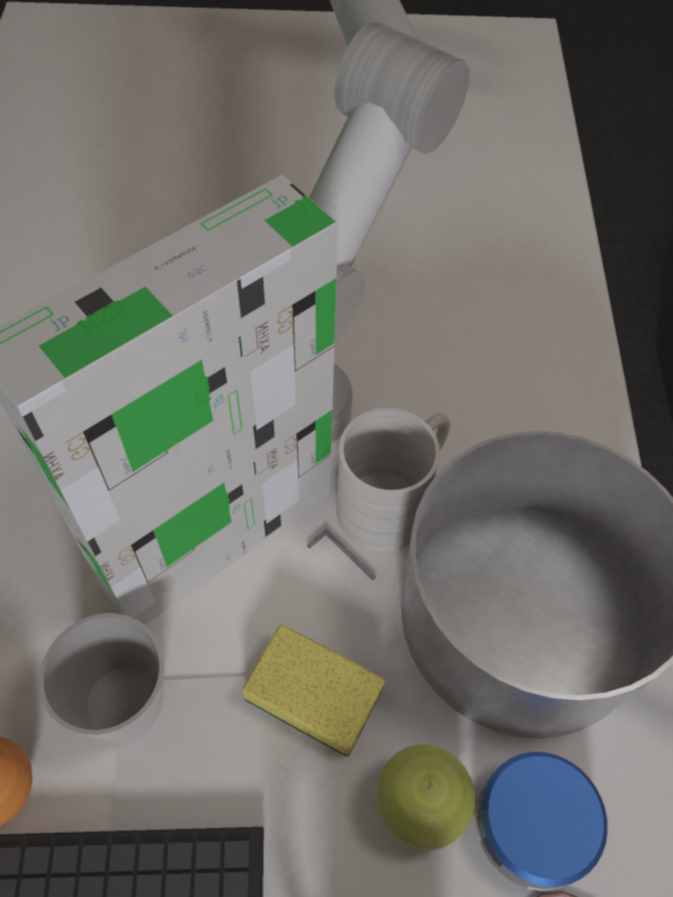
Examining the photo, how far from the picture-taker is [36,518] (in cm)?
73.1

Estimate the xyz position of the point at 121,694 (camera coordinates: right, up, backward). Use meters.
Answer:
(-0.161, -0.184, -0.650)

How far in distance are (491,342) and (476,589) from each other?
0.261 metres

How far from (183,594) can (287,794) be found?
0.565 feet

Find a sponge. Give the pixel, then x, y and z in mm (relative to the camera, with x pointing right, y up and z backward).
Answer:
[314, 689], at (-16, -175, -631)

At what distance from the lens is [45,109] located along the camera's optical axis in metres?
1.005

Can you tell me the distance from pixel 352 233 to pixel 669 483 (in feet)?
4.336

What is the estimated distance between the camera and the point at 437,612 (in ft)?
2.260

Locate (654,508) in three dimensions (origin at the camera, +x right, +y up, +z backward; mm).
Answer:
(234, -44, -641)

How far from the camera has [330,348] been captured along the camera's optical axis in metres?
0.573

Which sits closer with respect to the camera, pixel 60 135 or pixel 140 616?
pixel 140 616

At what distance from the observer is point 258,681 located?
634 mm

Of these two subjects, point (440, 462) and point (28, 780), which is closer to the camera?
point (28, 780)

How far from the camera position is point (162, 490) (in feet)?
1.824

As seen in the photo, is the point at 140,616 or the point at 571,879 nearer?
the point at 571,879

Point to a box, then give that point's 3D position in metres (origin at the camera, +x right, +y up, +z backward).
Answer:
[184,395], at (-0.087, 0.030, -0.498)

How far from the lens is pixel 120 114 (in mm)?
1003

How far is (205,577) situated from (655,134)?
208.6 cm

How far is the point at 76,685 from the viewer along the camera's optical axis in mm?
629
